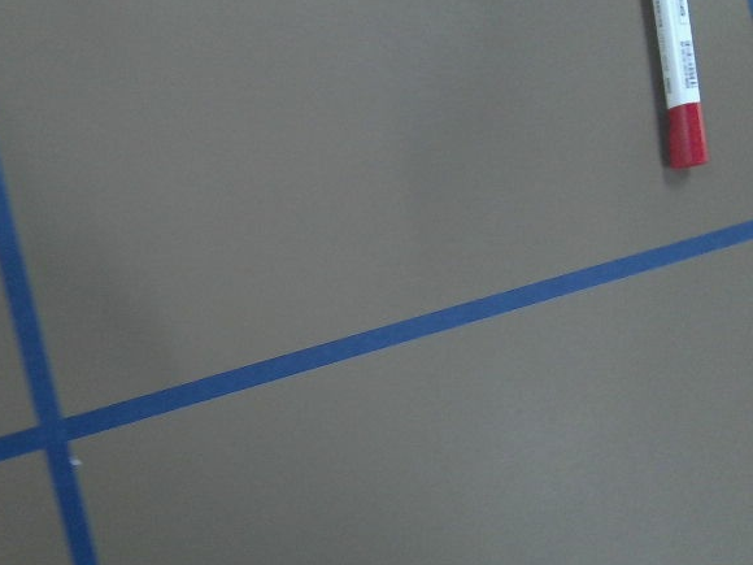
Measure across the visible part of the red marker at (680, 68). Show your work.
Real span ≈ 1.8 cm
Edge pixels: (664, 71), (696, 67)
Span in pixels = √((696 − 664)² + (71 − 67)²) = 32 px
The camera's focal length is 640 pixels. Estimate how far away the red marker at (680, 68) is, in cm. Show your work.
Depth = focal length × real span / span in pixels = 640 × 1.8 / 32 = 36.0 cm
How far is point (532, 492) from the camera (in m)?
0.319
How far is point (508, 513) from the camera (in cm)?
31.7
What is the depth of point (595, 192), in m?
0.330
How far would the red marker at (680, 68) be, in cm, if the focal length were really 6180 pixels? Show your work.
Depth = focal length × real span / span in pixels = 6180 × 1.8 / 32 = 347.6 cm
